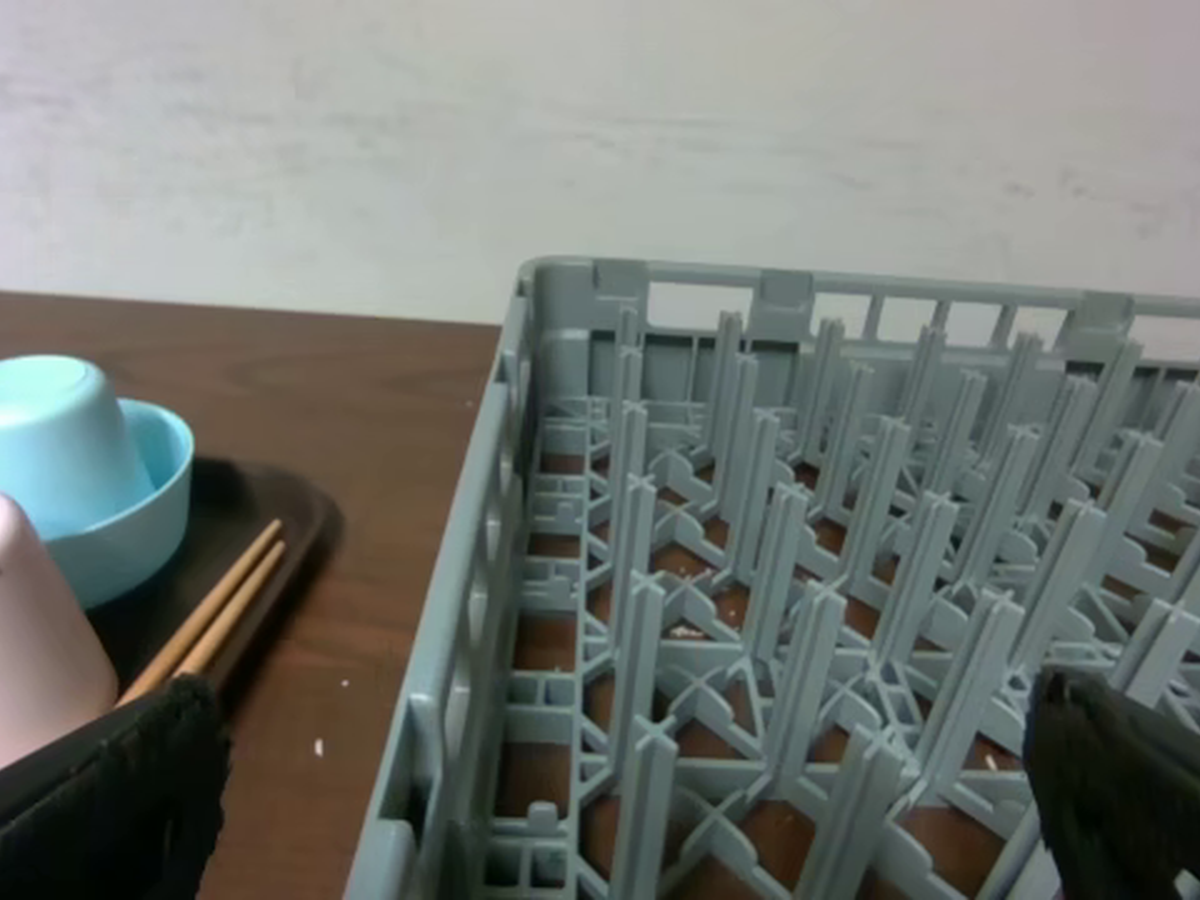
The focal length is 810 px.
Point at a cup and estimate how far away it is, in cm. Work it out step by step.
Pixel: (41, 446)
Endpoints: (1, 361), (71, 533)
Size in pixels = sqrt((71 - 1)**2 + (533 - 361)**2) = 186 px
True size ~ 7.4 cm
Depth = focal length * true size / size in pixels = 810 * 7.4 / 186 = 32.2 cm
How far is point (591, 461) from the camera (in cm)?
41.7
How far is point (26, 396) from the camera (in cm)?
30.1
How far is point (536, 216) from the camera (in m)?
0.550
